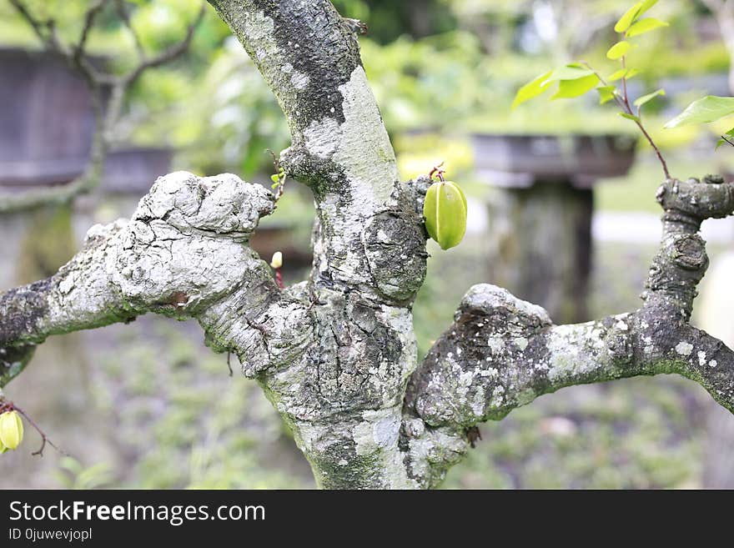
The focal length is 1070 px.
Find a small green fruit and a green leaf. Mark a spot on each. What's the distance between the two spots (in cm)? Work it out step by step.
Small green fruit: at (445, 213), depth ≈ 49.4 cm
Green leaf: at (570, 72), depth ≈ 51.9 cm
Gap across the image ≈ 9.3 cm
Depth gap = 51.9 - 49.4 = 2.5 cm
Distance = √(gap across the image² + depth gap²) = √(9.3² + 2.5²) = 9.6 cm
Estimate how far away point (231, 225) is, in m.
0.494
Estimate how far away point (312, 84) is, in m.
0.484
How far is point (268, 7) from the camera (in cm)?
47.6
